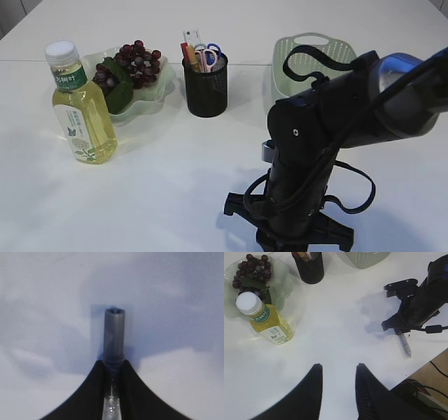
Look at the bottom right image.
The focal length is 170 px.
range to the glittery colored glue near (405, 345) from gripper tips: 411 millimeters
